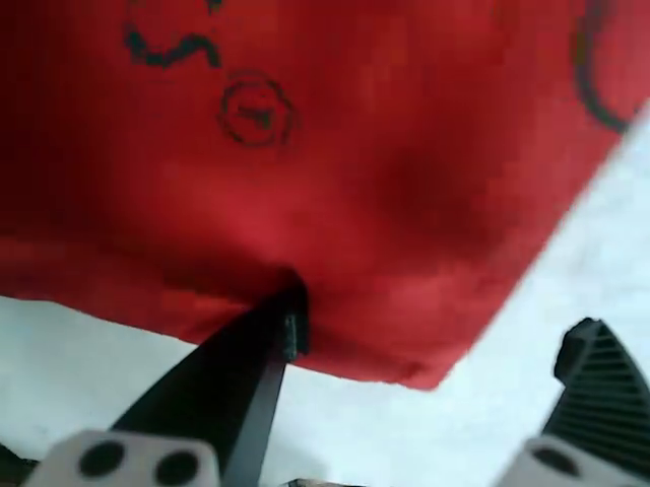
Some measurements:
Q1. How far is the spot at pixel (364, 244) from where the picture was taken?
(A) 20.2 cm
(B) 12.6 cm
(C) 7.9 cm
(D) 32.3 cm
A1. (B)

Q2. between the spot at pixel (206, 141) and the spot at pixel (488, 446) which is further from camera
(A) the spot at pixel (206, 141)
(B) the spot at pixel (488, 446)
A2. (B)

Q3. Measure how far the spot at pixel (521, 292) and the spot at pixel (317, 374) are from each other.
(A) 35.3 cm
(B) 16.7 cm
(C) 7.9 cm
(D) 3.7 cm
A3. (C)

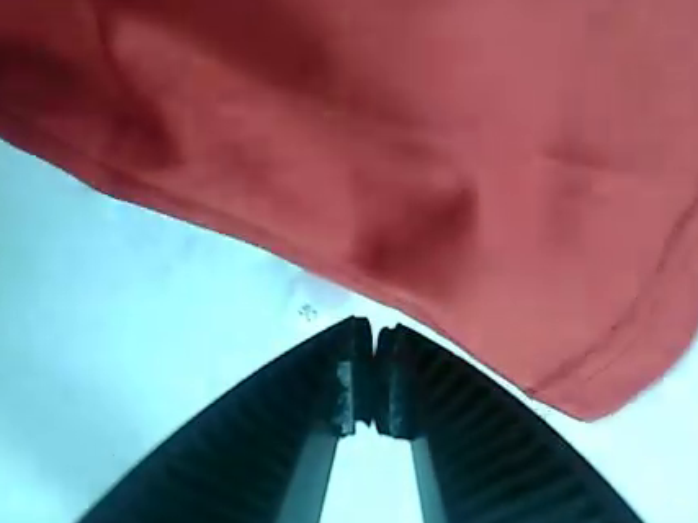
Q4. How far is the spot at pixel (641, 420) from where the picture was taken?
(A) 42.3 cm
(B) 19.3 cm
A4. (B)

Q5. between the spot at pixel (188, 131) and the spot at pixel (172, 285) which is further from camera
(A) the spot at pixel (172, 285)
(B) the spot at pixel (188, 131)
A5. (A)

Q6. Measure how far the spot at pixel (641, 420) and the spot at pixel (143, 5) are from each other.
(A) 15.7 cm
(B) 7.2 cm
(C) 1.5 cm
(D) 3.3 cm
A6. (A)

